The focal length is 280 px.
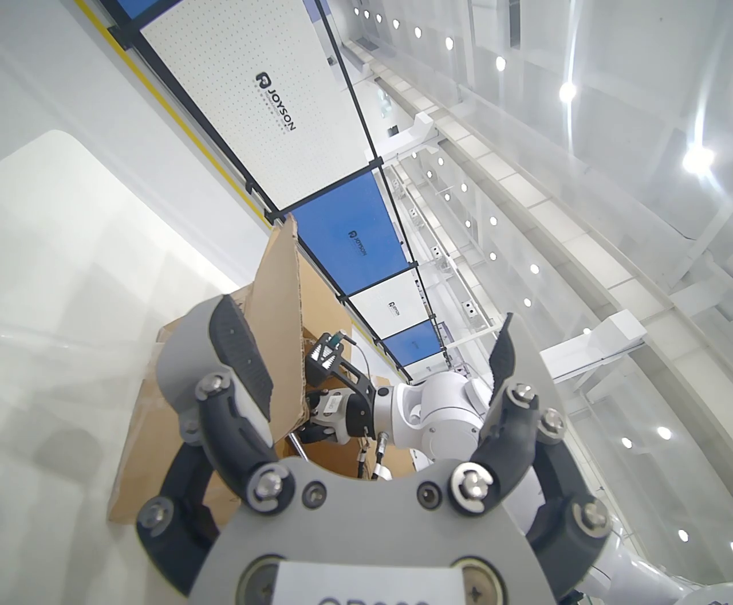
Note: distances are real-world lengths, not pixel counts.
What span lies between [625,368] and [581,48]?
26.432 feet

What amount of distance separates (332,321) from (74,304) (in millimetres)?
369

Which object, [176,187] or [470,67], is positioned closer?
[176,187]

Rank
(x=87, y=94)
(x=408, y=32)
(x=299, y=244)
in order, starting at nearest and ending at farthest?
(x=87, y=94), (x=299, y=244), (x=408, y=32)

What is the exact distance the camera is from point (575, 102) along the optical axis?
691.2 centimetres

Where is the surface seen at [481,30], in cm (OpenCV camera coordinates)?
(343.9, -869.2, 808.9)

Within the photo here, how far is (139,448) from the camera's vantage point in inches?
10.52

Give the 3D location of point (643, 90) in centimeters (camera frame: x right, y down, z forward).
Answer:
(597.3, -469.5, 528.3)

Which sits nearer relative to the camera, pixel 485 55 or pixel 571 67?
pixel 571 67

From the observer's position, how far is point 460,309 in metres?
9.731

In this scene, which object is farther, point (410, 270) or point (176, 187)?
point (410, 270)

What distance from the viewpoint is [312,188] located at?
2.405 m

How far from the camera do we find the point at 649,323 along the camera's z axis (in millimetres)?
5874

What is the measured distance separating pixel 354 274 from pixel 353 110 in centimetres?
172.8

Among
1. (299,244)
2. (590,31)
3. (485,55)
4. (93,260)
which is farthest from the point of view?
(485,55)

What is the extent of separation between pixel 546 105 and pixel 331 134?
9.035m

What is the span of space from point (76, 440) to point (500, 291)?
35.020 ft

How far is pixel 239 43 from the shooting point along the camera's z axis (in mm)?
1576

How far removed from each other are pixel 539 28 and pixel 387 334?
936.4 centimetres

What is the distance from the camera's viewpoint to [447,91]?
10158 millimetres

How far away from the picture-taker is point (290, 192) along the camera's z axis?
2376mm

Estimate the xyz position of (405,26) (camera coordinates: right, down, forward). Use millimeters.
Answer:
(1297, -11287, 10516)

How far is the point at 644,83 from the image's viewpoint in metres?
5.185
